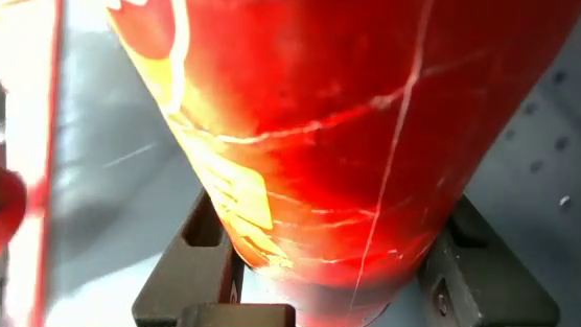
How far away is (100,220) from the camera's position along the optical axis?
0.223 meters

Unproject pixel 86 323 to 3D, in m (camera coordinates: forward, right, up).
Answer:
(0.194, -0.112, -0.088)

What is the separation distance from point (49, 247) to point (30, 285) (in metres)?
0.023

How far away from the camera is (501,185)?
0.217 metres

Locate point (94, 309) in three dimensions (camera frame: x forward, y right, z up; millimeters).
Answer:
(197, -110, -82)

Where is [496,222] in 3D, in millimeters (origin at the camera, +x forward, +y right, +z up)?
(209, 128, -36)

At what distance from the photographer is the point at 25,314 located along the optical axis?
0.659 feet

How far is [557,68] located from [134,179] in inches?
10.31

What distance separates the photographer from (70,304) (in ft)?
0.653

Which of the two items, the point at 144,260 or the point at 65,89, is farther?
the point at 65,89

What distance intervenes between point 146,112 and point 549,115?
0.266 m

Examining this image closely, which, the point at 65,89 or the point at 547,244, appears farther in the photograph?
the point at 65,89

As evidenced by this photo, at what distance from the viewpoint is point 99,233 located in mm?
219

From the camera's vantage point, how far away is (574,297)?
18.5 cm

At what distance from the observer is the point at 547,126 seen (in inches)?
7.35

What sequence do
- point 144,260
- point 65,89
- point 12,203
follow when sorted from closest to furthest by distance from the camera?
1. point 12,203
2. point 144,260
3. point 65,89

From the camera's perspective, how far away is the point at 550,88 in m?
0.179

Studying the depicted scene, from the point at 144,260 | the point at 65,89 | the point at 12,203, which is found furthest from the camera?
the point at 65,89

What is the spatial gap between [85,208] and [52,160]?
51 millimetres

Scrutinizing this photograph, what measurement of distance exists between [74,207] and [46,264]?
37 millimetres

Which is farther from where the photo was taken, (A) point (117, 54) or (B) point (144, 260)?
(A) point (117, 54)

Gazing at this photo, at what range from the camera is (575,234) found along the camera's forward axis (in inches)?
7.29

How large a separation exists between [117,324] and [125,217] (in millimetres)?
63
